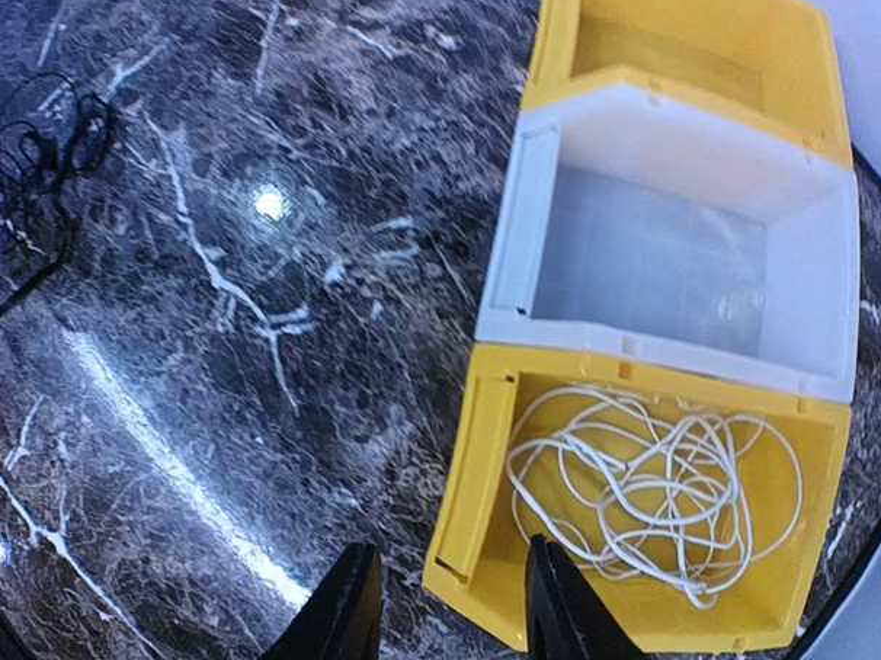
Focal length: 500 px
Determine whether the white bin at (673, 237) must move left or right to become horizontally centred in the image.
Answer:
Left
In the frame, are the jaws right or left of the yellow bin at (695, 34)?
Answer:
Left
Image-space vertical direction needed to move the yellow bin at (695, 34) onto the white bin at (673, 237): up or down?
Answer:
Down
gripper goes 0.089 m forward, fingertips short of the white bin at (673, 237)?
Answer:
Yep
